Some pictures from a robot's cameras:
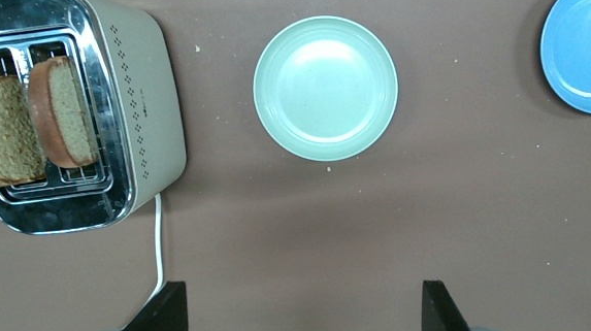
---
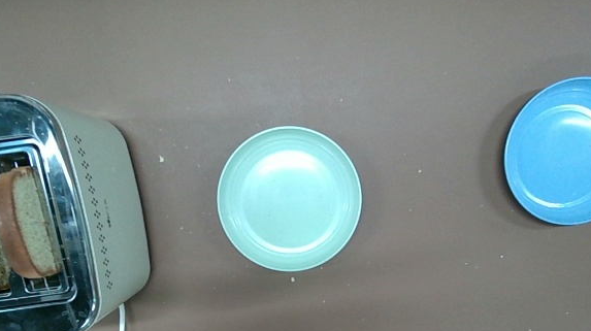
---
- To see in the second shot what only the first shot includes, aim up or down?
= down
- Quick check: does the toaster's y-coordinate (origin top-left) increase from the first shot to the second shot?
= yes
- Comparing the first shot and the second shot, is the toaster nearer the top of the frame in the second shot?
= no
